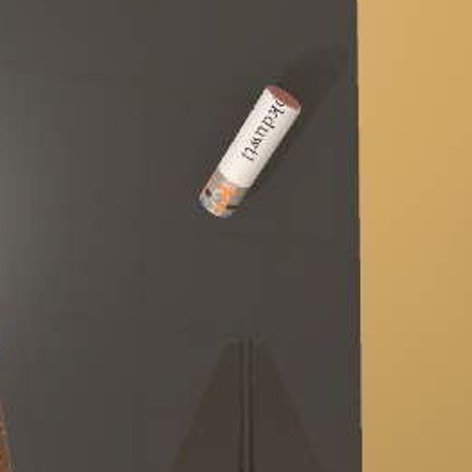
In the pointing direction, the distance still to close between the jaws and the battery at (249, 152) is 9.7 cm.
